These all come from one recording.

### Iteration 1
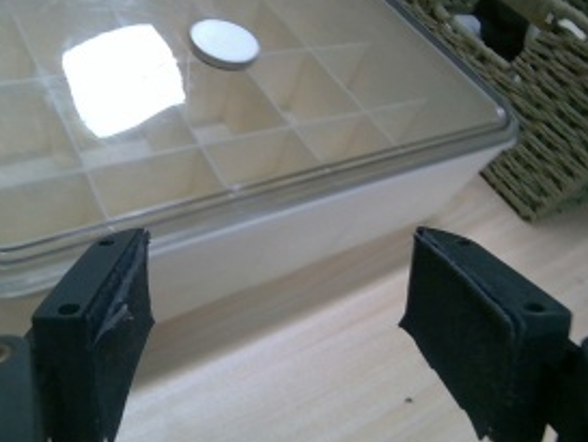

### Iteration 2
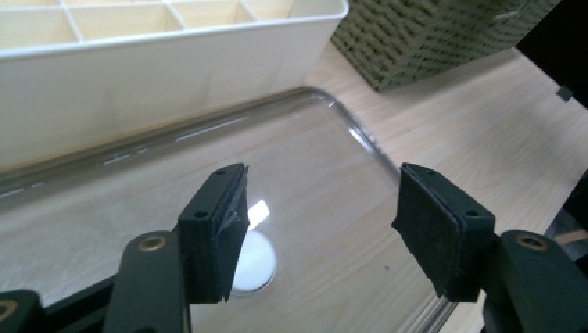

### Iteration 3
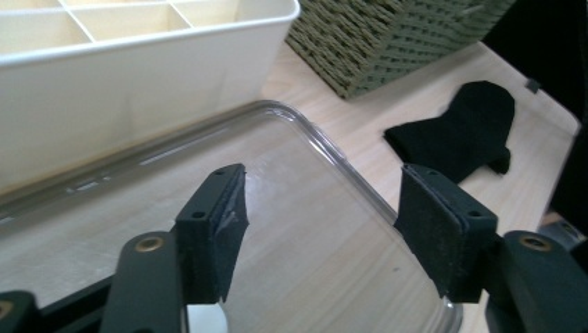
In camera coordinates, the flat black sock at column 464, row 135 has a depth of 30 cm.
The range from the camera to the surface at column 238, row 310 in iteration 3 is 15 cm.
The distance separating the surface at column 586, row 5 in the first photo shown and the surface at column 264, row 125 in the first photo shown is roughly 55 cm.
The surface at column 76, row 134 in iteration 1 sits 21 cm from the camera.
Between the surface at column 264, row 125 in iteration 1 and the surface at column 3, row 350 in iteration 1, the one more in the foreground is the surface at column 3, row 350 in iteration 1.
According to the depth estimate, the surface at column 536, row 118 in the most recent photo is 41 cm from the camera.
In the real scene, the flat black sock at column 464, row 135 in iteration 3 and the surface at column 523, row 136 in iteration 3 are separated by 13 cm, point to point.
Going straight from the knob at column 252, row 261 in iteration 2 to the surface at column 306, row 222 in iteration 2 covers 5 cm.
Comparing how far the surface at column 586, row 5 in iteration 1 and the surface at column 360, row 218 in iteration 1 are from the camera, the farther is the surface at column 586, row 5 in iteration 1.
